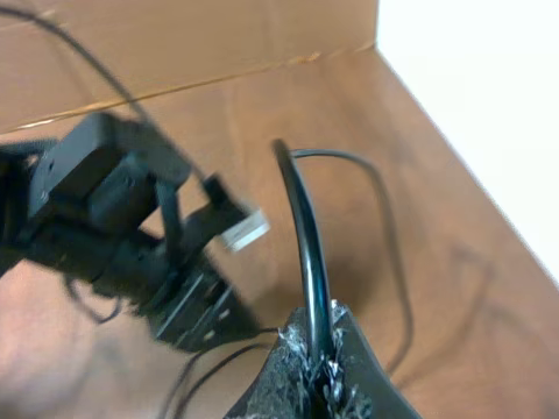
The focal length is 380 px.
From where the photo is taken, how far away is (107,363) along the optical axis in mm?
476

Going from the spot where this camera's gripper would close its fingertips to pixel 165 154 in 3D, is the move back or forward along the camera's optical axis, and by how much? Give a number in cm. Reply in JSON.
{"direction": "forward", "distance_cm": 18.6}

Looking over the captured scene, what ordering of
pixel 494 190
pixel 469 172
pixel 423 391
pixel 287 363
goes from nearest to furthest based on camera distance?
pixel 287 363, pixel 423 391, pixel 494 190, pixel 469 172

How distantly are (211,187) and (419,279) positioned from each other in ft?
0.984

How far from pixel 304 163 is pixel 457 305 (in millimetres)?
321

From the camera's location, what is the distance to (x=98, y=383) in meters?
0.463

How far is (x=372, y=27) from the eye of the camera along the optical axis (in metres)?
0.779

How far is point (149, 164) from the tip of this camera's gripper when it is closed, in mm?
194

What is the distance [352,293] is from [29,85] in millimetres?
715

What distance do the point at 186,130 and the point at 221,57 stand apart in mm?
179

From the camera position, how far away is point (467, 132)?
1.811 feet

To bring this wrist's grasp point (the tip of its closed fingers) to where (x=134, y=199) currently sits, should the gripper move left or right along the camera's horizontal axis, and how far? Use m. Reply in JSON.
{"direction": "left", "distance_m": 0.101}

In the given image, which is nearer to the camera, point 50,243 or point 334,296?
point 50,243

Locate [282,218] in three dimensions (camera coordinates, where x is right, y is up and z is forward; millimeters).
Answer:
(6, -13, 570)

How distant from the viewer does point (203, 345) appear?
33.0cm

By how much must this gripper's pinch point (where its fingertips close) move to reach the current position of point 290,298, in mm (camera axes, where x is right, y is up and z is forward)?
(7, -80, 394)

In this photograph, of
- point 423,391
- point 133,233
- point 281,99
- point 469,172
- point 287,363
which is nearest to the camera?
point 287,363

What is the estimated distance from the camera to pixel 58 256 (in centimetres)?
26.1

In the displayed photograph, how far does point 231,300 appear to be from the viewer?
32.6cm

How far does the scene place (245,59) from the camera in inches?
31.14

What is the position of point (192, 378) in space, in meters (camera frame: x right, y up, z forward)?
(-0.099, -0.197, 0.448)

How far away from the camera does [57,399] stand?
0.460 m

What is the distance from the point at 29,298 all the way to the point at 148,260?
36.0cm

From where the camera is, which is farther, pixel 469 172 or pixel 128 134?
pixel 469 172

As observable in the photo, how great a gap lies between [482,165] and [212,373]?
466 mm

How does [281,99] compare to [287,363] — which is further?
[281,99]

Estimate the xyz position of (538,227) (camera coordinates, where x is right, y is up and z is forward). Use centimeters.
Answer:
(33.0, -2.3, 45.2)
